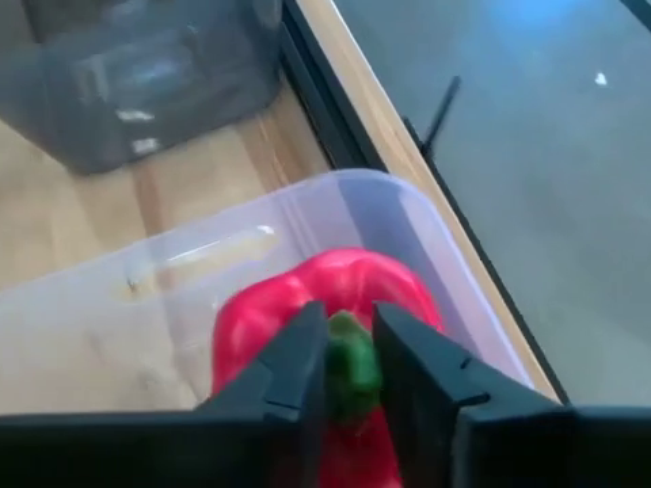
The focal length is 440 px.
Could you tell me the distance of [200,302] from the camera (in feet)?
0.648

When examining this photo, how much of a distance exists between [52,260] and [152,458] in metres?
0.209

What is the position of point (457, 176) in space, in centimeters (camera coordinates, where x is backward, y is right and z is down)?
(-123.6, 36.8, -18.7)

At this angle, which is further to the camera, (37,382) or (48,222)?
(48,222)

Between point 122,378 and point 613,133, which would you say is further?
point 613,133

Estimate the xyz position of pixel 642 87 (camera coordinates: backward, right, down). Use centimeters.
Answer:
(-132.8, 94.5, -46.8)

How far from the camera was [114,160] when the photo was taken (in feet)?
0.709

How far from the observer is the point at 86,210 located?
0.711 feet

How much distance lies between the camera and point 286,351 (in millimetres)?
75

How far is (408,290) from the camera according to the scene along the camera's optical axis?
0.371ft

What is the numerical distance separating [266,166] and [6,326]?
0.465ft

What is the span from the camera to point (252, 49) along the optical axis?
0.195m

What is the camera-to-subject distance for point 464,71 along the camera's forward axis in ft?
4.551

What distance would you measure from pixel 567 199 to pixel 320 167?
45.80 inches

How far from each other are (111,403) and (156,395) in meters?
0.019

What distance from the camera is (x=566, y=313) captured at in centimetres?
105.9

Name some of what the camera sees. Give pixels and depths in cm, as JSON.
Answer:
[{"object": "red bell pepper", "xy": [341, 279], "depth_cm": 11.3}]

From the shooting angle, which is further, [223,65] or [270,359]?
[223,65]
